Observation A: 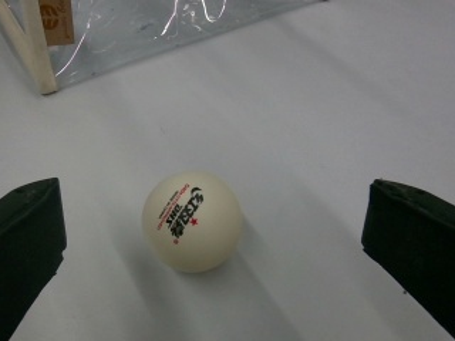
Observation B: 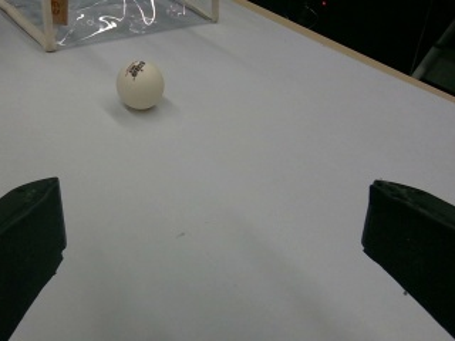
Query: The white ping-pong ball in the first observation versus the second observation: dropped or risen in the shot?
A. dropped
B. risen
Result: A. dropped
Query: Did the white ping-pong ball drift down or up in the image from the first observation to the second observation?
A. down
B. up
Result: B. up
